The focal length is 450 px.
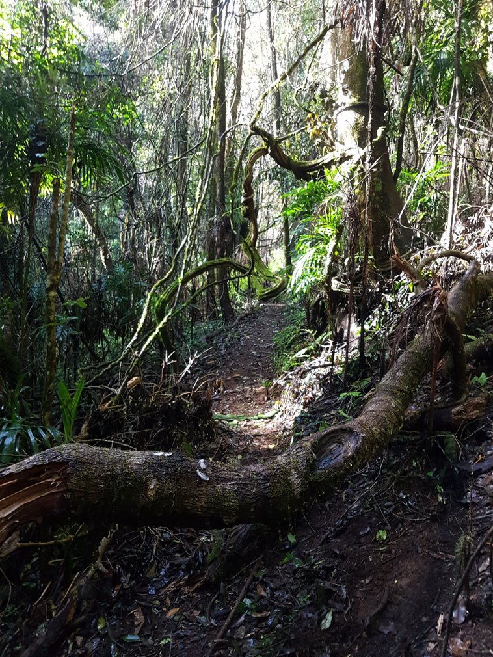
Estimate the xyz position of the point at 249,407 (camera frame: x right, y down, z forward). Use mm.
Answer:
(40, 1069, 6034)

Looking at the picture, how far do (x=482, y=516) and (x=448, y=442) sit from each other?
1.96ft

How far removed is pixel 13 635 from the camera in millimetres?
2884

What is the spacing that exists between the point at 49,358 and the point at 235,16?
5.18m

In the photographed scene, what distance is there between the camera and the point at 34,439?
3.39 meters

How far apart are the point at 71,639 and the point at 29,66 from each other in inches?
222

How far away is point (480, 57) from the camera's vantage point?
5.54 m

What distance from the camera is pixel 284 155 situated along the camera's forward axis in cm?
679

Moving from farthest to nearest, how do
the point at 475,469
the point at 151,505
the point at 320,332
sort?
the point at 320,332
the point at 475,469
the point at 151,505

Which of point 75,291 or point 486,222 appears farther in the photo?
point 75,291

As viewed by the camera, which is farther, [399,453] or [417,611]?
[399,453]

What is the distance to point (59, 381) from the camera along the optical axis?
3.72 meters

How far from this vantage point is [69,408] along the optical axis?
3.52 m

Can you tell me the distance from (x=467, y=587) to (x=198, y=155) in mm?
8221

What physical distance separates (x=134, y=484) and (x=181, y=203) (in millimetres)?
6698

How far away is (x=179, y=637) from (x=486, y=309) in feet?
13.1

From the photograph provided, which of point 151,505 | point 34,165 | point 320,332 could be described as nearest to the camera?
point 151,505

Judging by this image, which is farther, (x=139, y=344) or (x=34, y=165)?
(x=139, y=344)

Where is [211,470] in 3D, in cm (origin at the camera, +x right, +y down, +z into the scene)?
(-17, 70, 219)

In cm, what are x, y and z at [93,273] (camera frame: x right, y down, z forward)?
(-249, -89, 726)

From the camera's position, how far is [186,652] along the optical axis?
2.63 metres

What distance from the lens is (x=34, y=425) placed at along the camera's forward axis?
372 centimetres

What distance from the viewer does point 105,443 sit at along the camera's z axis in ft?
13.7
